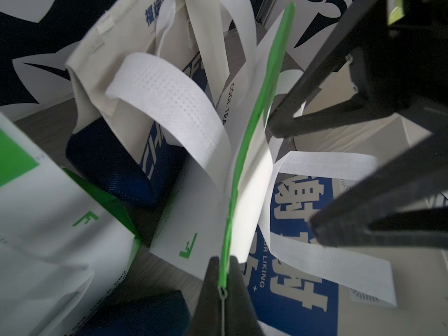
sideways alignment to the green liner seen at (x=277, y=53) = 4 cm to the right
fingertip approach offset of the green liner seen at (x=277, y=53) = 8 cm
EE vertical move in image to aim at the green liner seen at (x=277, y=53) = Up
